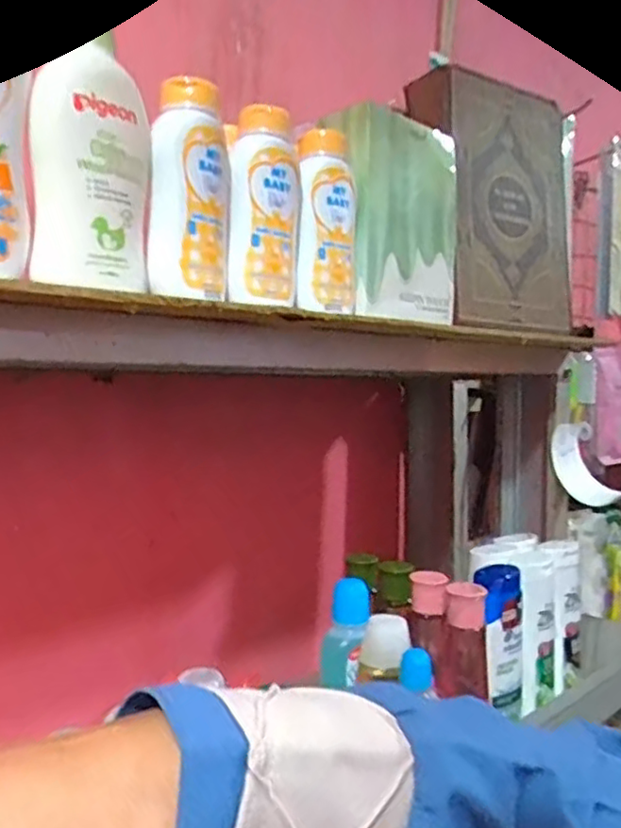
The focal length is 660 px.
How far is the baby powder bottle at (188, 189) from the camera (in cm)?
37.5
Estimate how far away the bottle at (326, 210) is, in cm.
43.9
